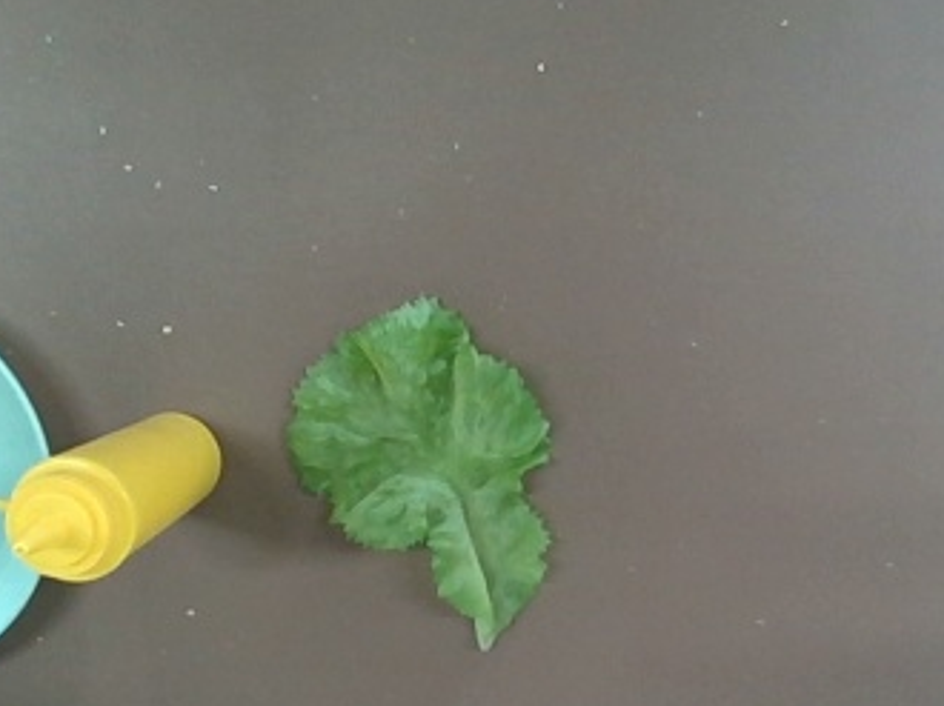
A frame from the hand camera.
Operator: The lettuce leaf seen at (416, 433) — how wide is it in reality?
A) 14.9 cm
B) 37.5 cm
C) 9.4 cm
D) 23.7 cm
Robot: A) 14.9 cm
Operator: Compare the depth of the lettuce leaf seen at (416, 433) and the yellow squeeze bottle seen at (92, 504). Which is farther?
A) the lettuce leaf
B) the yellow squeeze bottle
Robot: A) the lettuce leaf
